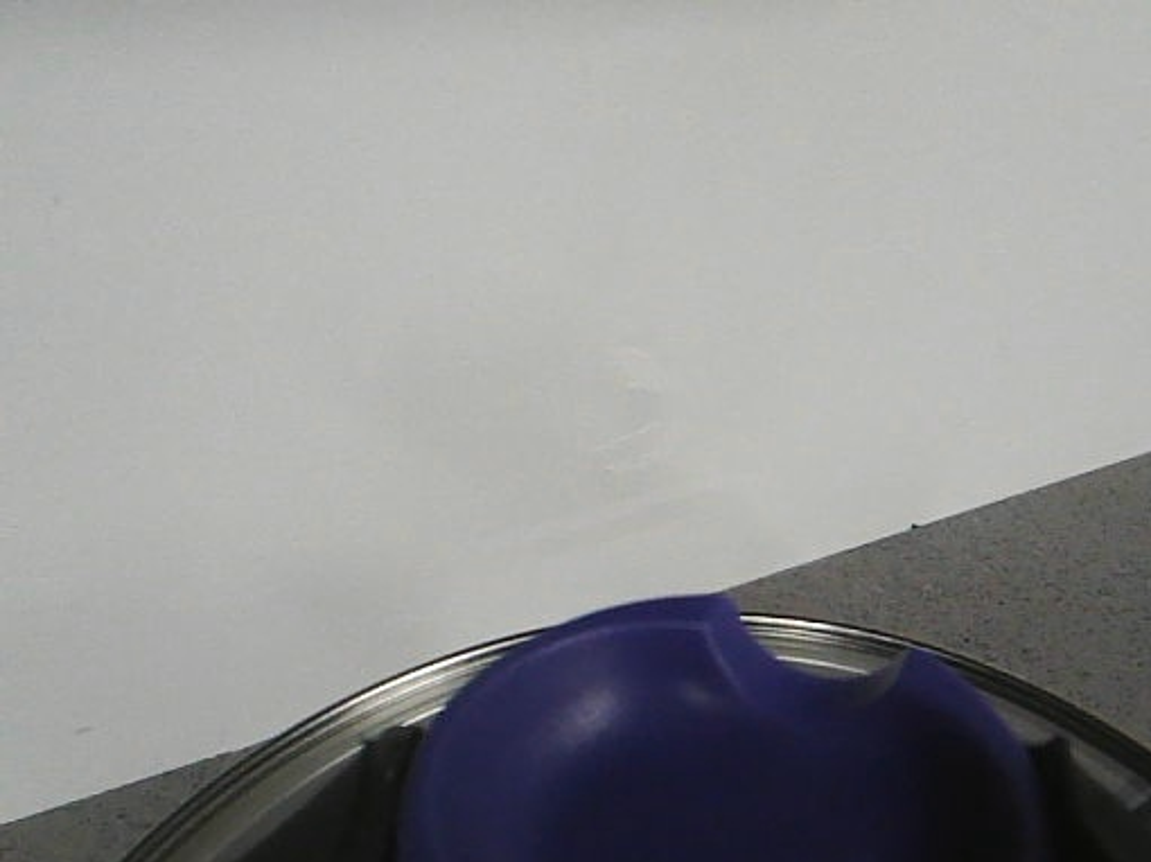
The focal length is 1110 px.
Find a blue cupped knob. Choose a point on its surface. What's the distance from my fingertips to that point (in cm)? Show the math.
Where the fingertips would meet: pixel (719, 813), depth: about 11.6 cm
Blue cupped knob: pixel (693, 858), depth: about 10.9 cm
Forward = object depth - fingertip depth = 10.9 - 11.6 = -0.7 cm
Right of the fingertips: about -0.2 cm
Down from the fingertips: about 0.2 cm
Distance = sqrt(forward^2 + right^2 + down^2) = sqrt((-0.7)^2 + (-0.2)^2 + 0.2^2) = 0.8 cm
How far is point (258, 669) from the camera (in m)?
0.378
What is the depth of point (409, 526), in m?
0.381
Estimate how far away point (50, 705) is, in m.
0.347
